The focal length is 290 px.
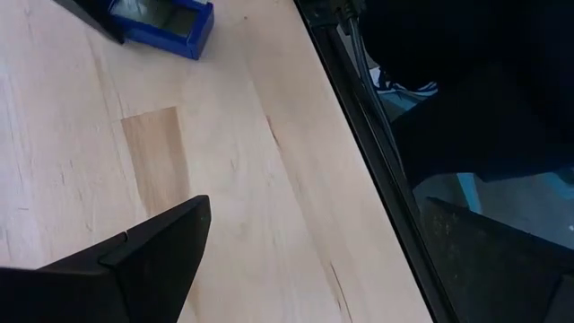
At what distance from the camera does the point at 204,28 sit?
0.593ft

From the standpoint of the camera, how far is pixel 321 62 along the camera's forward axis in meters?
0.207

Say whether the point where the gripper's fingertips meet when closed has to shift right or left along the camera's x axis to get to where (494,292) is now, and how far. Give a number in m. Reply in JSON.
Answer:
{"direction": "right", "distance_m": 0.042}

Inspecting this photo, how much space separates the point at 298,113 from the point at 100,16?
0.124 m

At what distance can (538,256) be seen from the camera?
63 millimetres

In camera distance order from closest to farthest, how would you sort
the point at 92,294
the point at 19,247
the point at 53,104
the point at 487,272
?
the point at 92,294 < the point at 487,272 < the point at 19,247 < the point at 53,104

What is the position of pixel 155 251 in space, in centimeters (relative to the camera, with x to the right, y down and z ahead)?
(-3.3, 2.2, 7.1)

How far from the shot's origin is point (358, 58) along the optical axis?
0.190 metres

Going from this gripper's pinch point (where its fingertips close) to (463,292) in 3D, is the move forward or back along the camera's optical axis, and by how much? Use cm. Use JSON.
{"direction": "back", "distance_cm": 2.6}

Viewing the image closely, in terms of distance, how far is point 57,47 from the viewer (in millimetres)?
171

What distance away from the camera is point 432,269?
0.180 metres

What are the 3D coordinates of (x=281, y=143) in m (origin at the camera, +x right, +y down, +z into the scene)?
(-0.005, -0.013, 0.184)

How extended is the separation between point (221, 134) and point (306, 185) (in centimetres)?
6.1

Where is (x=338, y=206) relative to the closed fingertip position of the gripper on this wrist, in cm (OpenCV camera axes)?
(2.1, 0.7, 7.1)

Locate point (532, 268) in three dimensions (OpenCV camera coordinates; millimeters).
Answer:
(53, 23, 63)

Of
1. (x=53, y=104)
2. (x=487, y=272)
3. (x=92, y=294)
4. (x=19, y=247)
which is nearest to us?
(x=92, y=294)

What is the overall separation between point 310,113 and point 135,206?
0.390ft

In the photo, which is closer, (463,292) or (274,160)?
(463,292)

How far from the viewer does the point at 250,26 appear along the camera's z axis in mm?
202

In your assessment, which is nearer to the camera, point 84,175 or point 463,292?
point 463,292

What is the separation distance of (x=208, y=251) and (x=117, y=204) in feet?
0.181

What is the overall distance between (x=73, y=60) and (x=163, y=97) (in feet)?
0.186

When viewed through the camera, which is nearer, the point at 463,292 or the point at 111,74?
the point at 463,292

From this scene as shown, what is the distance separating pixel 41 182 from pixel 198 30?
121 mm

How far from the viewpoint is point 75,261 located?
0.062 meters

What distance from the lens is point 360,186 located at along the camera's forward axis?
0.187 m

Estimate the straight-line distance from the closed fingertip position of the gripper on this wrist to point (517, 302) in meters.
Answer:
0.062
